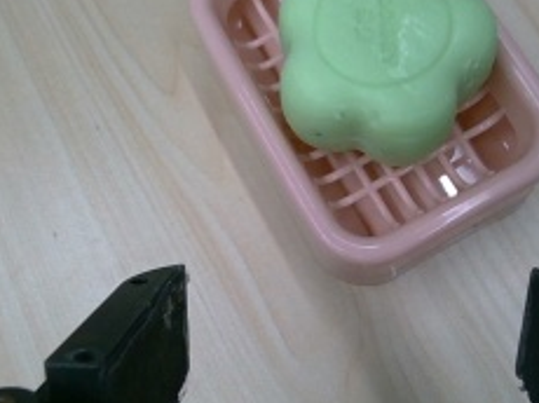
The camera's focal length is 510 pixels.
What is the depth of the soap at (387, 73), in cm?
14.7
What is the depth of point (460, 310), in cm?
17.4
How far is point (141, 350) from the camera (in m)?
0.076
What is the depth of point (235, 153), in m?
0.193
